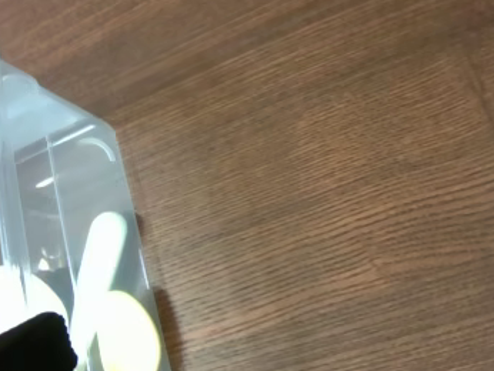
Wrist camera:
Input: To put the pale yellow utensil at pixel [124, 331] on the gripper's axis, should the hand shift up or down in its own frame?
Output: Down.
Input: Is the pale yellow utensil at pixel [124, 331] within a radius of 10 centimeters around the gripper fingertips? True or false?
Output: False.
